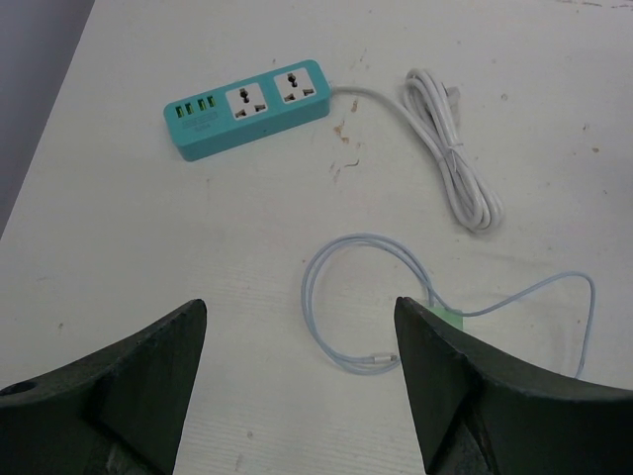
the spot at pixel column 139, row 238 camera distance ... 0.360 m
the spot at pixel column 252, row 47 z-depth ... 0.422 m
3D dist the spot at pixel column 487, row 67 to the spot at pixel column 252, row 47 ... 0.260 m
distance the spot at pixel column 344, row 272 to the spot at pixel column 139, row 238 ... 0.194 m
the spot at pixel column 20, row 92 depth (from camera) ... 0.393 m
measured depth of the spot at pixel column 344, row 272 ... 0.356 m
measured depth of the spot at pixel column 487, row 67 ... 0.422 m
